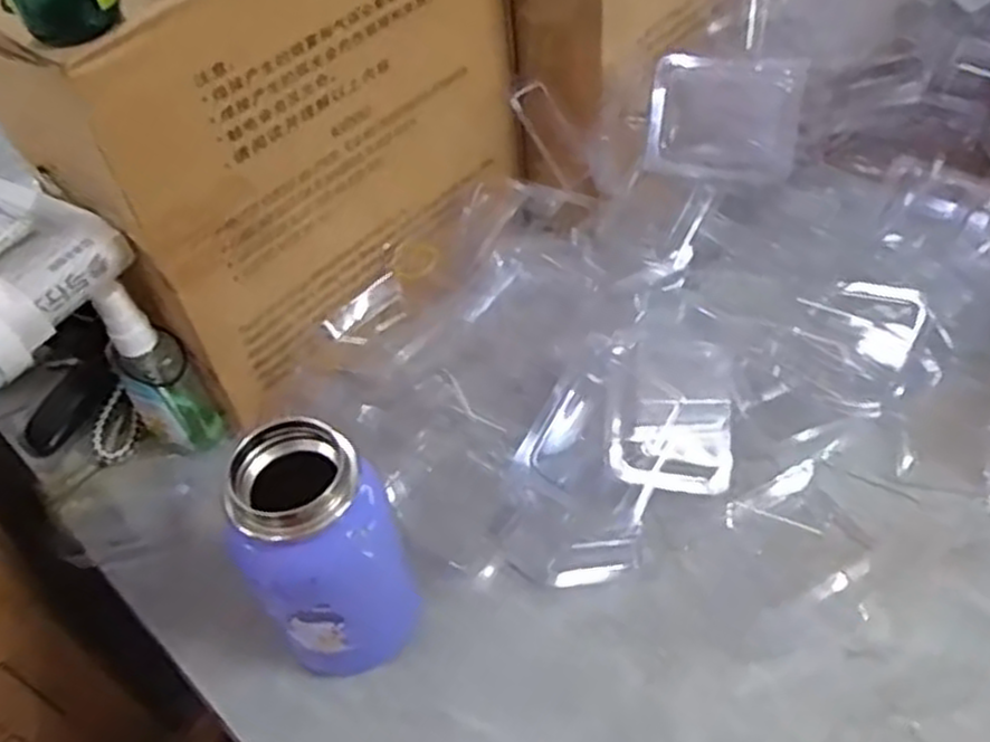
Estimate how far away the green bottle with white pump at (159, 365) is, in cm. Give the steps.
Edges: (104, 284), (201, 450)
Actual size ≈ 11.3 cm
Apparent size = √((201 − 104)² + (450 − 284)²) = 192 px
Focal length ≈ 860 px
Distance = focal length × actual size / apparent size = 860 × 11.3 / 192 = 50.6 cm
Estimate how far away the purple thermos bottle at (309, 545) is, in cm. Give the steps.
Edges: (275, 421), (358, 673)
Actual size ≈ 12.7 cm
Apparent size = √((358 − 275)² + (673 − 421)²) = 265 px
Distance = focal length × actual size / apparent size = 860 × 12.7 / 265 = 41.2 cm
